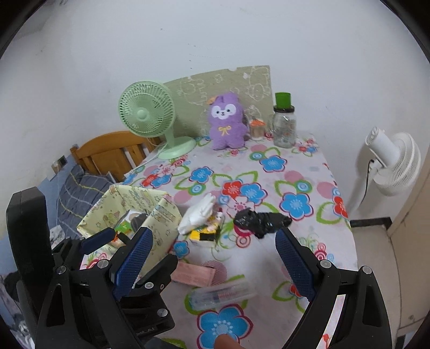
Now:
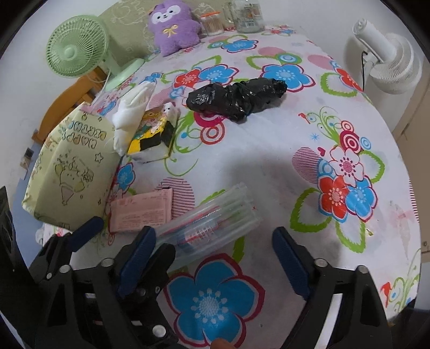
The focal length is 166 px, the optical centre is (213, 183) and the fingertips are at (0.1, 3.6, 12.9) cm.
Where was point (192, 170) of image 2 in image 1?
[228, 260]
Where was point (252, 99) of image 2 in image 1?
[270, 228]
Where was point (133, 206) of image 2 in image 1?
[188, 270]
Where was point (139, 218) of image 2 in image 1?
[191, 278]
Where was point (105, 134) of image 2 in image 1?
[174, 218]
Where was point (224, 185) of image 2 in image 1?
[244, 273]
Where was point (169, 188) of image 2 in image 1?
[213, 268]
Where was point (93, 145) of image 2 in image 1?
[167, 224]
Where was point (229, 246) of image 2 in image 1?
[239, 301]
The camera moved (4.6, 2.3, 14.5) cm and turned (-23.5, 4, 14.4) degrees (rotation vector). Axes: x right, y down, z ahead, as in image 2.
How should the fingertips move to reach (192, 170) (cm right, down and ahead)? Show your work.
In image 1: (228, 260)
Lens distortion: too large to triangulate
Depth ≈ 16.6 cm
Right of the camera = (x - centre x) · depth / focal length = (192 - 213) · 16.6 / 166 = -2.1 cm
Down from the camera = (y - centre y) · depth / focal length = (170 - 183) · 16.6 / 166 = -1.3 cm
From the fingertips = (right, down, depth) - fingertips = (-2.1, -1.3, 16.6) - (0.1, 3.6, 12.9) = (-2.2, -4.9, 3.7) cm
Would closing now pinch that exact spot? no
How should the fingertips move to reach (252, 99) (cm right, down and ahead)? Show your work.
In image 1: (270, 228)
Lens distortion: too large to triangulate
Depth ≈ 15.3 cm
Right of the camera ≈ 4.1 cm
Down from the camera ≈ -8.7 cm
From the fingertips = (right, down, depth) - fingertips = (4.1, -8.7, 15.3) - (0.1, 3.6, 12.9) = (4.0, -12.3, 2.4) cm
Would closing now pinch that exact spot? no
